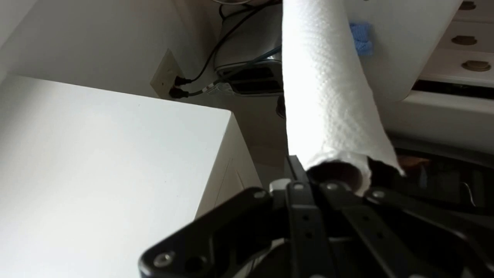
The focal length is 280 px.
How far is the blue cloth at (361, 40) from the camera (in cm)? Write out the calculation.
True size ≈ 7.7 cm
Opposite edges: (360, 23), (363, 55)
Size in pixels = √((363 - 360)² + (55 - 23)²) = 32 px
Distance = focal length × true size / size in pixels = 280 × 7.7 / 32 = 67.4 cm
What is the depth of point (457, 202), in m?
1.033
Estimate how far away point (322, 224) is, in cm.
9.4
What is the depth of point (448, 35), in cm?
104.4
